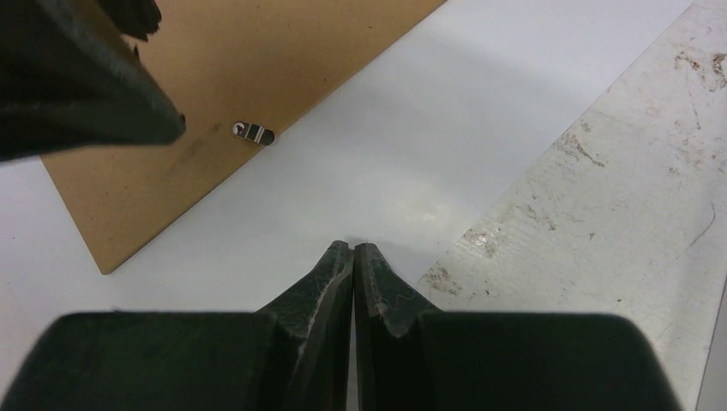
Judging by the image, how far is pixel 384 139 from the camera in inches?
6.30

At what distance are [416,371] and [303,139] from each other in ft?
0.458

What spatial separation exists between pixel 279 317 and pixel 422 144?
10.4 centimetres

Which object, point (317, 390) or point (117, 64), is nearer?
point (317, 390)

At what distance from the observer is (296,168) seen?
164 millimetres

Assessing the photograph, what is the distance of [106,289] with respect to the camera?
0.556 ft

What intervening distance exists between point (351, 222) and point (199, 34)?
0.125 m

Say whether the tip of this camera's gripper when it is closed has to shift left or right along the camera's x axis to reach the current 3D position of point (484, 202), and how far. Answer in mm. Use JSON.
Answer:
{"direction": "right", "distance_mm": 53}

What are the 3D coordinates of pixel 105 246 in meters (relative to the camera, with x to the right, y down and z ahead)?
(-0.120, 0.019, 0.173)

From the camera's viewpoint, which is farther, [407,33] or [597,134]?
[407,33]

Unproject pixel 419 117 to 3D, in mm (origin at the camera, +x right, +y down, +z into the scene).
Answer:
(25, -37, 159)

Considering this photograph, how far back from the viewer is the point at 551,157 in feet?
0.483

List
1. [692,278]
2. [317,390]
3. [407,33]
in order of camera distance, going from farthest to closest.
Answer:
[407,33]
[692,278]
[317,390]

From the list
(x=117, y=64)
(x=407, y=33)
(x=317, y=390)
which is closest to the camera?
(x=317, y=390)

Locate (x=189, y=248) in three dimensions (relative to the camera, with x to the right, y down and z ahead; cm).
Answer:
(-7.7, 2.0, 16.6)

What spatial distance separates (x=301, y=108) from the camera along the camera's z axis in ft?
0.554

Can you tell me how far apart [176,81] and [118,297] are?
10.6 centimetres

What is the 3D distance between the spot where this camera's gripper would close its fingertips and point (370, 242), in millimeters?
9

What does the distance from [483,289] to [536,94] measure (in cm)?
8.3

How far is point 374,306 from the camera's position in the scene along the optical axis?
8.4cm

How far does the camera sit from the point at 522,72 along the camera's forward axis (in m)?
0.155

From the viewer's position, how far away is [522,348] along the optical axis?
0.031 metres

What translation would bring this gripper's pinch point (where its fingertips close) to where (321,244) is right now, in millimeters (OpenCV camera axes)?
(-13, -2, 7)

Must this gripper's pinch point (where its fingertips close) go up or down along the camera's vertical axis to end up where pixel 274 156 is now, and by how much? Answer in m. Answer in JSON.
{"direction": "up", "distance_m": 0.040}

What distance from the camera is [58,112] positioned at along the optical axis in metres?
0.097

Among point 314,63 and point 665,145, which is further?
point 314,63

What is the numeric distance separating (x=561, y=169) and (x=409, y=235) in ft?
0.214
